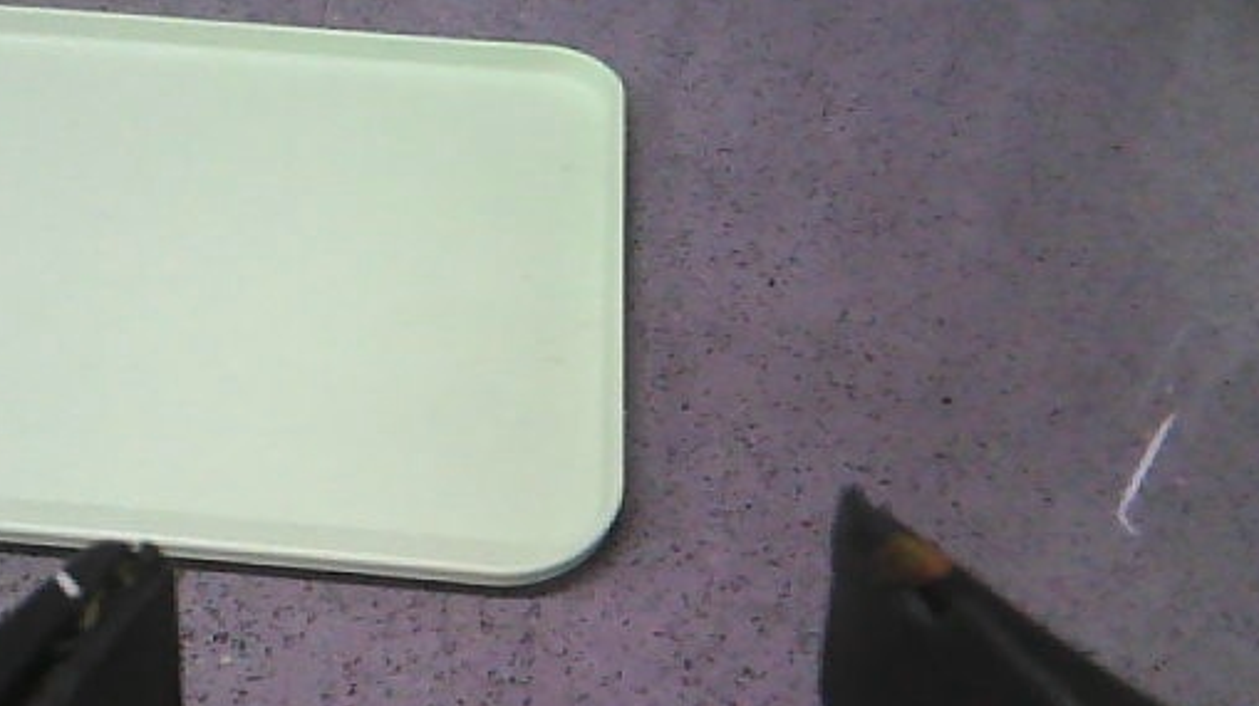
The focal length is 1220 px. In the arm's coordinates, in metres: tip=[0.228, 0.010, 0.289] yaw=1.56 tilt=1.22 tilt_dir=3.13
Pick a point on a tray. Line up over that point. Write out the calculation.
Tray: pixel (43, 276)
Going straight down, the gripper lands: below the picture
Error right in the picture ≈ -0.149 m
Error up in the picture ≈ 0.248 m
Picture right, in the arm's axes = (cos(yaw), sin(yaw)) = (cos(1.56), sin(1.56)) = (0.011, 1.000)
Picture up, in the arm's axes = (-sin(yaw), cos(yaw)) = (-1.000, 0.011)
Move = error right · picture right + error up · picture up = -0.149 · (0.011, 1.000) + 0.248 · (-1.000, 0.011) = (-0.250, -0.146) m
Target = tip + move = (0.228, 0.010) + (-0.250, -0.146) = (-0.022, -0.136) m
Length of the move = √((-0.250)² + (-0.146)²) = 0.290 m
Already lined up (within 0.02 m)? 0.290 ≥ 0.02, so no
